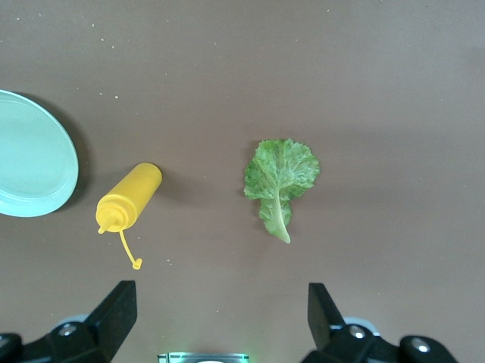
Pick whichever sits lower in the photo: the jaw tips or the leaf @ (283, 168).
the jaw tips
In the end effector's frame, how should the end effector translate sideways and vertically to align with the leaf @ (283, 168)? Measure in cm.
7.6 centimetres right; 4.8 centimetres up
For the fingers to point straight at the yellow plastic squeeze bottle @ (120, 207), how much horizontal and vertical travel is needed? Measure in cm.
12.7 centimetres left; 1.3 centimetres up
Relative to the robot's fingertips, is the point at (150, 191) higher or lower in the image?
higher
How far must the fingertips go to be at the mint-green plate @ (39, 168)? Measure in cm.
44.4 centimetres
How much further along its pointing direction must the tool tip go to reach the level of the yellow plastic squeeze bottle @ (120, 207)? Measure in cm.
16.8 centimetres
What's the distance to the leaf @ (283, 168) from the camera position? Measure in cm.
46.1 centimetres
